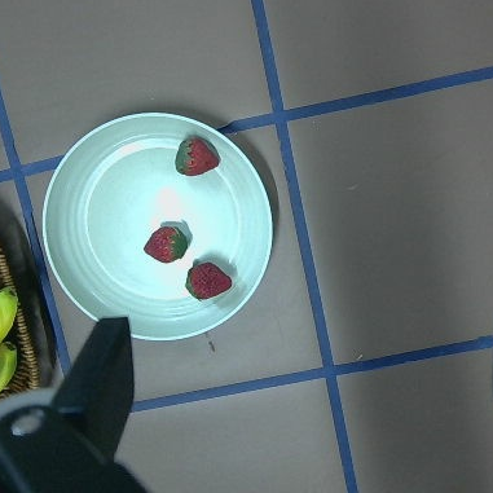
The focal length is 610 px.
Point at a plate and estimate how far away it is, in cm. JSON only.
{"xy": [104, 223], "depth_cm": 53.5}
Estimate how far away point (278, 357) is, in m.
0.554
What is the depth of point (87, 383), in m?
0.112
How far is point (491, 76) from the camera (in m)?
0.513
